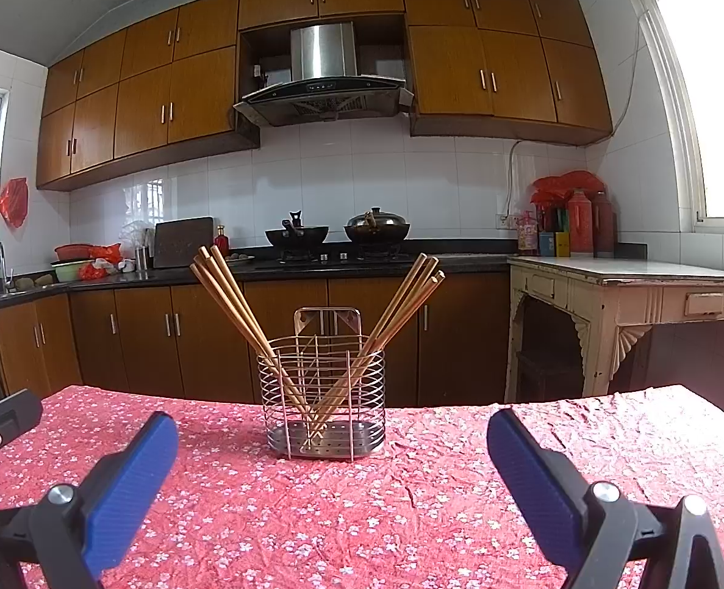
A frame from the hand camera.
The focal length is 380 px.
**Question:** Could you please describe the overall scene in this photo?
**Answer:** This is a kitchen with wooden cabinets, a dark countertop and a range hood above a stove. In the foreground, a metal wire holder with chopsticks stands on a table covered with a floral cloth. Two blue-padded gripper fingers reach in from the lower edges of the view.

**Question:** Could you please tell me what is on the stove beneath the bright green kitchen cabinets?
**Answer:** The cabinets are actually brown wood rather than bright green, and there are two dark pans on the stove.

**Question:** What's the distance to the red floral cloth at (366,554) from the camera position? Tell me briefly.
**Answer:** In this image, the depth of the red floral cloth at (366,554) is roughly 0.26 metres.

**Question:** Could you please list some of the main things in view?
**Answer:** Chopsticks, wire holder, floral tablecloth, cabinets, range hood, pans, side table, gripper fingers.

